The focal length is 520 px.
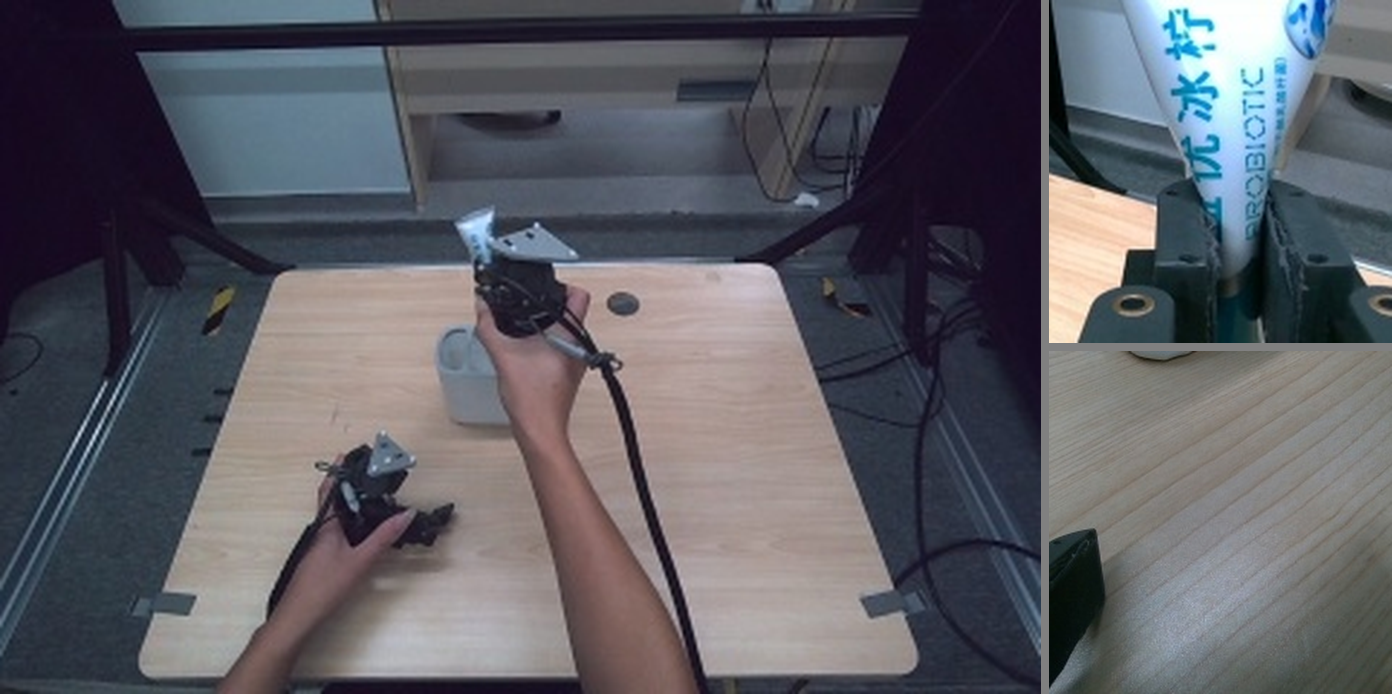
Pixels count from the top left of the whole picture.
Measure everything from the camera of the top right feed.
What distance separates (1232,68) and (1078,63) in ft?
5.420

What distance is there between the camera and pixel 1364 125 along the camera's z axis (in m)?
1.785

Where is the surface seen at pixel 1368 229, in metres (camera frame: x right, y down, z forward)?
(0.379, 0.149, 1.365)

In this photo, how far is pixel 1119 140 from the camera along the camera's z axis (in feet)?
5.641

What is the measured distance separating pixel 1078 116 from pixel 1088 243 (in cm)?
138.7

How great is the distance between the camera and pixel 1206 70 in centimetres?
8.2

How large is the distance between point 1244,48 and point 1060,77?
5.287ft

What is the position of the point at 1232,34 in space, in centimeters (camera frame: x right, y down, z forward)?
(0.2, -2.1, 8.0)

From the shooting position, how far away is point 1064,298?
389 mm

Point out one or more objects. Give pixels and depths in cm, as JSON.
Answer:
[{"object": "white toothpaste tube", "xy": [1222, 34], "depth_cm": 8.0}]

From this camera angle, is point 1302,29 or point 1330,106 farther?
point 1330,106

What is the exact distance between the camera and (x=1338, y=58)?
1346 millimetres

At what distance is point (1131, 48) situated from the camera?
153.2 cm

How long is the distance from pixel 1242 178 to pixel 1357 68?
1321 mm

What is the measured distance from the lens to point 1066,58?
64.75 inches

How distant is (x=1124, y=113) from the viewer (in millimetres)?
1675

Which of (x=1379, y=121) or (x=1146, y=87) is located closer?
(x=1146, y=87)

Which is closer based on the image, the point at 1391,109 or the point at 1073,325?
the point at 1073,325
